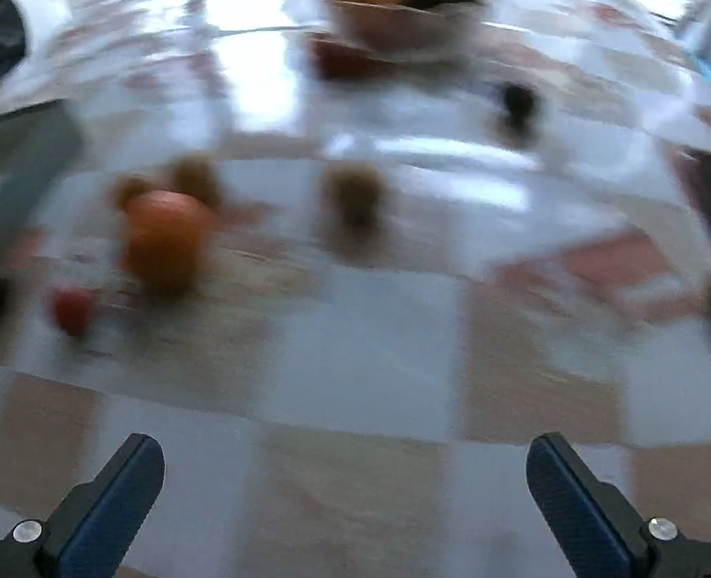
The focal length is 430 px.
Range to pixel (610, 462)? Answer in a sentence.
Pixel (610, 462) has a depth from the camera of 12.7 cm.

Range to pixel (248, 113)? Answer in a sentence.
Pixel (248, 113) has a depth from the camera of 24.2 cm.

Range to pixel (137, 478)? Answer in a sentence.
Pixel (137, 478) has a depth from the camera of 8.9 cm.

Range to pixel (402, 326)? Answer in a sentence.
Pixel (402, 326) has a depth from the camera of 16.1 cm.

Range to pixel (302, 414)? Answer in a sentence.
Pixel (302, 414) has a depth from the camera of 14.4 cm.

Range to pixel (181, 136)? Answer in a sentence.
Pixel (181, 136) has a depth from the camera of 23.6 cm.

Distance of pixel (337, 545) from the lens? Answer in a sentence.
As far as I can tell, pixel (337, 545) is 12.0 cm from the camera.

